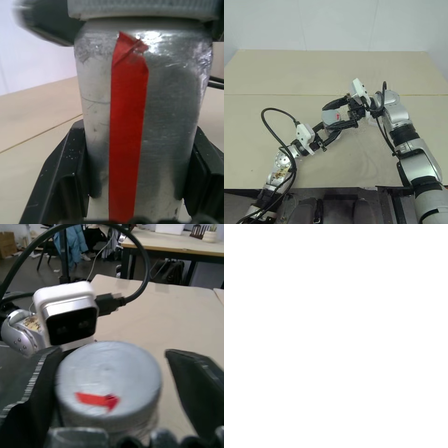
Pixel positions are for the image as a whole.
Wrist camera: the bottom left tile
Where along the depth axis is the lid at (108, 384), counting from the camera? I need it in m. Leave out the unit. 0.078
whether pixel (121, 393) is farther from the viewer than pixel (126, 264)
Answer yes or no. no
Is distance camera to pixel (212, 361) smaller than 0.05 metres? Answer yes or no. no
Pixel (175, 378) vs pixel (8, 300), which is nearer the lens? pixel (175, 378)
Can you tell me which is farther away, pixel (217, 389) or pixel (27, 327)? pixel (27, 327)
